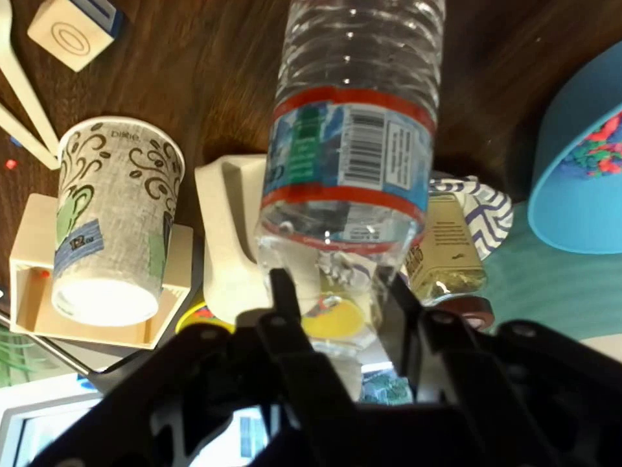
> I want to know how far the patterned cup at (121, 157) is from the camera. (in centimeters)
about 29.6 centimeters
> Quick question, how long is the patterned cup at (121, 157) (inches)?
about 5.2 inches
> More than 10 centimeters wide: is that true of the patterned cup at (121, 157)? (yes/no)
no
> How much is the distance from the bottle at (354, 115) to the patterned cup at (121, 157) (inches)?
about 7.1 inches
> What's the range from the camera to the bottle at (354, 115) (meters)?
about 0.156 meters
